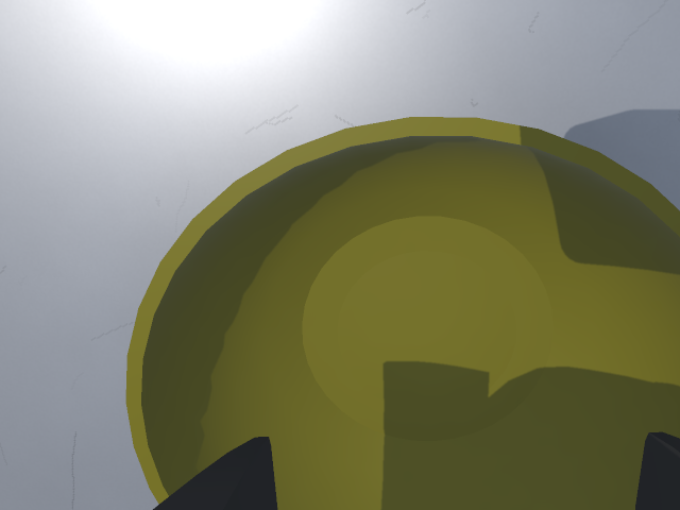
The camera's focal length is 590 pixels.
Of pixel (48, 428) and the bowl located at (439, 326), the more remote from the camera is pixel (48, 428).
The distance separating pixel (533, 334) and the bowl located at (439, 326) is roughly 0.9 in.
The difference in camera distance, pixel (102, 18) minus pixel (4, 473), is -1.9 in.
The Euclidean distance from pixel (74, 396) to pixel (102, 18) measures 4.0 in.
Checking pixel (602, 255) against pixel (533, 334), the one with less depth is pixel (602, 255).
